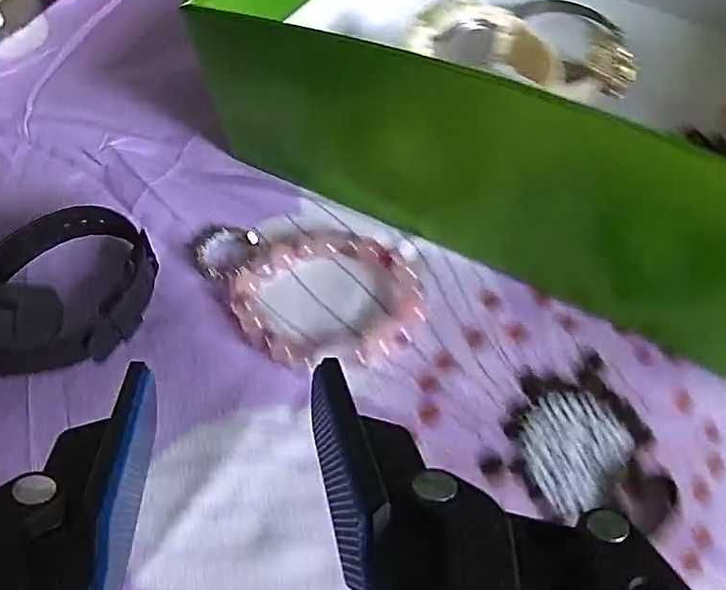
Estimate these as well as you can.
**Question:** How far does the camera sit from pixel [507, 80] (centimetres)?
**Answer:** 12.8 centimetres

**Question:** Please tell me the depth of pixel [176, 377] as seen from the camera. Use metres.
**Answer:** 0.176 metres

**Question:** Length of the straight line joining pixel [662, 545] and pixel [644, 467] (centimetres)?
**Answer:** 2.3 centimetres

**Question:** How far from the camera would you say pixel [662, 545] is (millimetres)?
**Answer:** 135 millimetres

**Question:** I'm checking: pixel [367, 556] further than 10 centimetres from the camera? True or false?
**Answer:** false

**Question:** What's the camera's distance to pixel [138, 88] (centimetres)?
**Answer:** 26.4 centimetres

